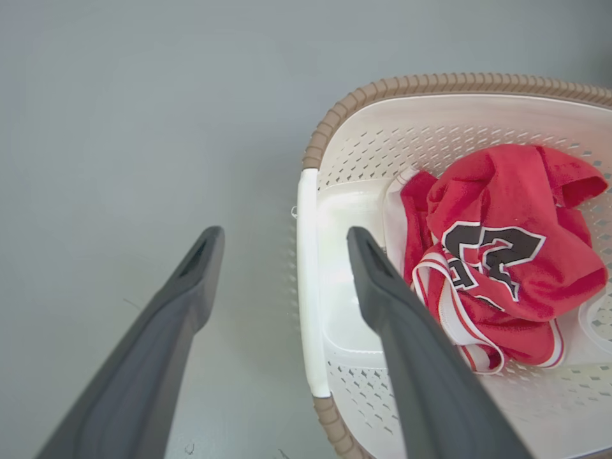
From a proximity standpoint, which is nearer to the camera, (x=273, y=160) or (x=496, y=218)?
(x=496, y=218)

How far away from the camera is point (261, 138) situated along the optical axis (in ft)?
1.031

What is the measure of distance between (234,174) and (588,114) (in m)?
0.273

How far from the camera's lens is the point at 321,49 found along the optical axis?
1.086 ft

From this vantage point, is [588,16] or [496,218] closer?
[496,218]

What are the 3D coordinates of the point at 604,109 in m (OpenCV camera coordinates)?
(0.190, -0.077, 0.205)

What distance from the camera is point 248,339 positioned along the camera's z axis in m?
0.289

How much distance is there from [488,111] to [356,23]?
213mm

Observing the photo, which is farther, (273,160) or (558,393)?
(273,160)

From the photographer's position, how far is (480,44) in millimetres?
362

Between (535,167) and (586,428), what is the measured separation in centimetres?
16.0

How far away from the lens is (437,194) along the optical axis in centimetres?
23.5

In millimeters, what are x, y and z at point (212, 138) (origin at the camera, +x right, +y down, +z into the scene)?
(-95, -93, 307)

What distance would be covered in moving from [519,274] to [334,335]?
142mm

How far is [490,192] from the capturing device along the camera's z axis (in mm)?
201

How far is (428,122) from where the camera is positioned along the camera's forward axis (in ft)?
0.694

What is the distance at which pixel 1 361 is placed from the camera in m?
0.234

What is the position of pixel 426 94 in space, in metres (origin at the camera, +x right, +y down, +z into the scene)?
(0.069, -0.079, 0.185)

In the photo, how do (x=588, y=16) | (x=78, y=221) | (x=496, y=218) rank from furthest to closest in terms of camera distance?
(x=588, y=16) → (x=78, y=221) → (x=496, y=218)

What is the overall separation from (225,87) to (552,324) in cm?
35.0

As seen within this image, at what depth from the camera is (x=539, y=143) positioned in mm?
231

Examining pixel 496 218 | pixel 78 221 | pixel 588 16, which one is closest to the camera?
pixel 496 218

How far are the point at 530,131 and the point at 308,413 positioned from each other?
0.286 metres
